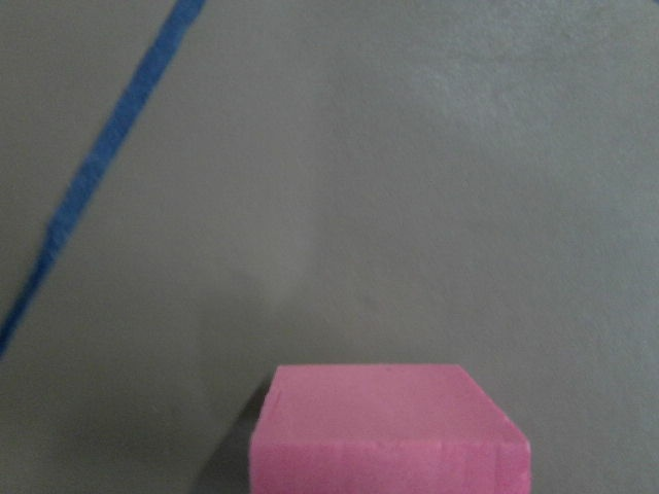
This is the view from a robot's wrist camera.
How much distance separates the camera from the red block seen at (390, 433)? -> 0.115 m.
Compute the norm of the vector from the red block seen at (390, 433) to the spot at (238, 50). -> 0.161 m.
What depth does the camera see the spot at (597, 312) at? -> 0.189 m.
camera to the spot at (298, 318) distance pls -> 0.194 m.
